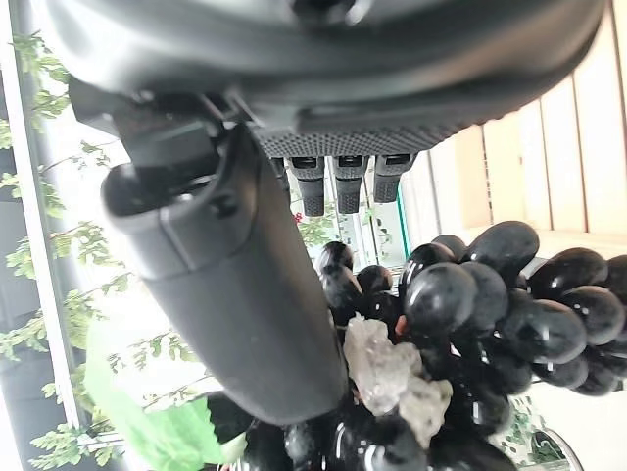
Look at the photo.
the camera and the spot at x=149, y=264 less than 0.03 meters apart? Answer yes or no. -> No.
depth of the spot at x=390, y=452 -> Roughly 0.099 meters.
Estimate depth: the spot at x=256, y=169. -> Roughly 0.060 meters.
How far from the camera would you say the spot at x=203, y=360 is? -> Roughly 0.079 meters.
